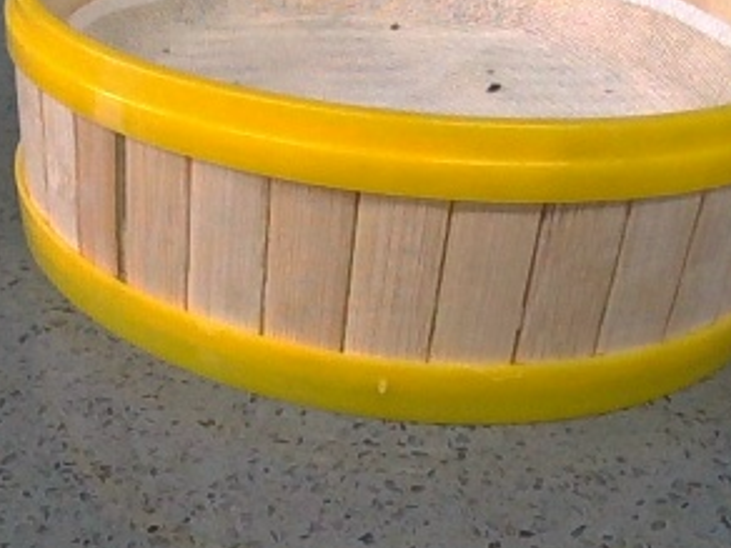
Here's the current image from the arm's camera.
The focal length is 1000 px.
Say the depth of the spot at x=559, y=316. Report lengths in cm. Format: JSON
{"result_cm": 20.8}
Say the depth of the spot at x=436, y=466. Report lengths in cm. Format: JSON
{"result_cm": 20.5}
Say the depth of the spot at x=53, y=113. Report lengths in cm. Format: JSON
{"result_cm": 21.8}
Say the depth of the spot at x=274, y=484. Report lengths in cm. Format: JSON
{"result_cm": 19.4}
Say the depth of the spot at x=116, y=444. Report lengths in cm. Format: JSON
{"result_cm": 19.8}
